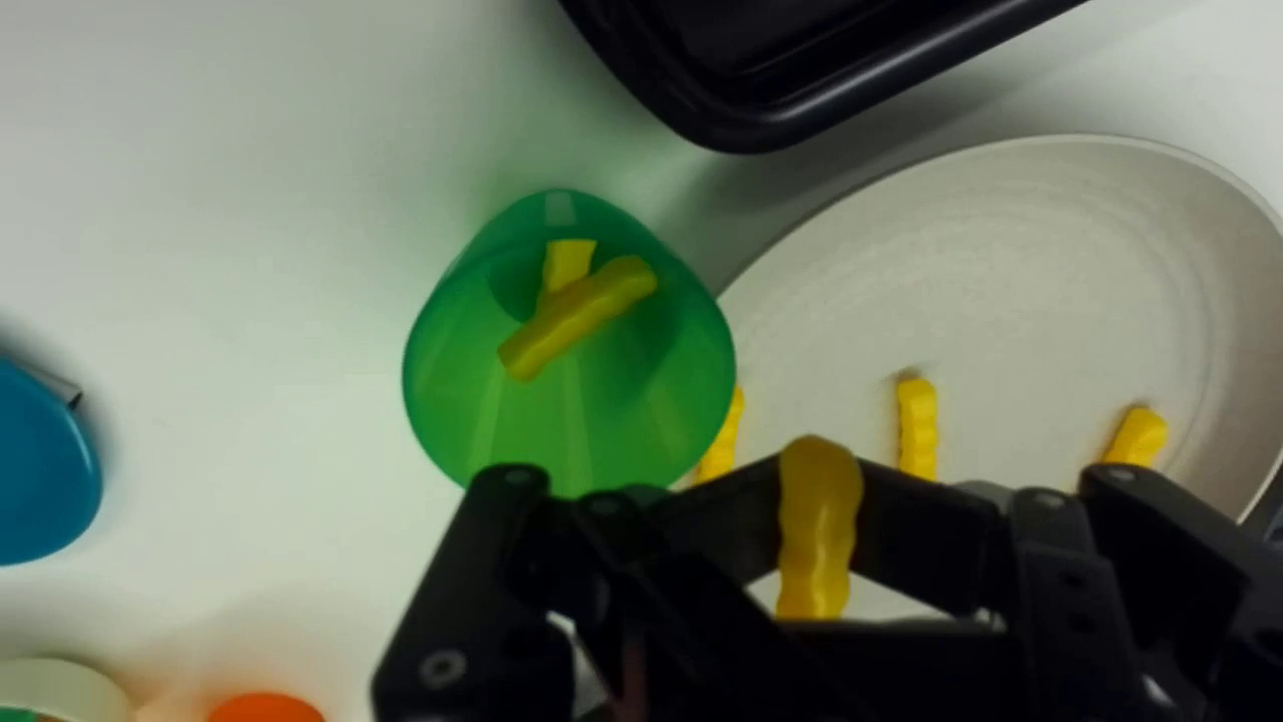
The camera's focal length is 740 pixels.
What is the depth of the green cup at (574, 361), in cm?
21.2
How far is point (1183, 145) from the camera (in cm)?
24.5
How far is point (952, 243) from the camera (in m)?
0.246
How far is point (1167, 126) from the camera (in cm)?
24.1
